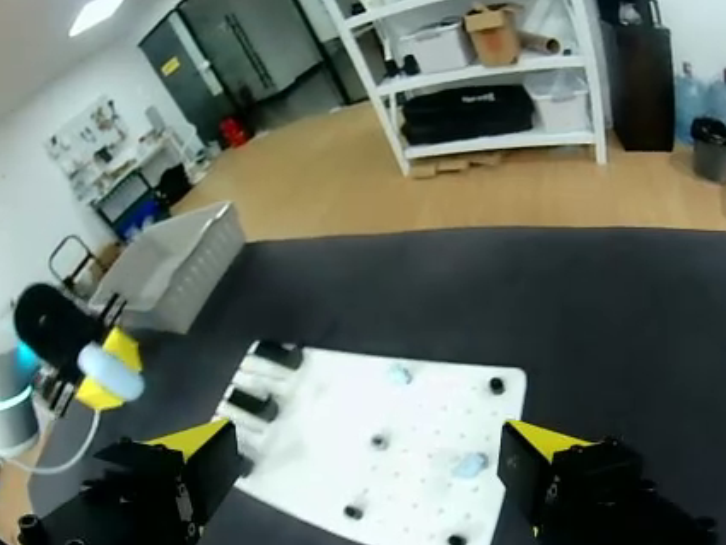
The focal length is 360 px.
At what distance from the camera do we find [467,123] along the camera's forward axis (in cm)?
179.5

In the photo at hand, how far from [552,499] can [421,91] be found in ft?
7.774

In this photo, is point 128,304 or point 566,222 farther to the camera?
point 566,222

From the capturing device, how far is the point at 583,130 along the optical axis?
1.491 m

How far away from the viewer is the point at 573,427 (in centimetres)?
21.0

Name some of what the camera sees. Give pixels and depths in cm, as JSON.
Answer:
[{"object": "board", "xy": [373, 489], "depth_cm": 23.7}]

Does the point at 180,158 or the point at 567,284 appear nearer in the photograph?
the point at 567,284

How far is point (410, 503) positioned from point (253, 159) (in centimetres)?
382.9

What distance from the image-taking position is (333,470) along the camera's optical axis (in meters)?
0.260

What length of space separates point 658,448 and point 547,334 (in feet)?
0.451

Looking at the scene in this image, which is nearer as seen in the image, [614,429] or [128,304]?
[614,429]

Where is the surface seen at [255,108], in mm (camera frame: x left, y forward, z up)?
(1292, 3879, 1968)

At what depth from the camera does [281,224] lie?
225.5cm

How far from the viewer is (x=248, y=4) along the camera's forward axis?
2870 mm

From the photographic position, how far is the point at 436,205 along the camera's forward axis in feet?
5.778

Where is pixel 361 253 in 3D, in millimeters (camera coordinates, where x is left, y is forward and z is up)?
(2, 458, 24)

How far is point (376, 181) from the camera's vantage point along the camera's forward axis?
2160 mm

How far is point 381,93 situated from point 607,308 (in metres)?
1.797
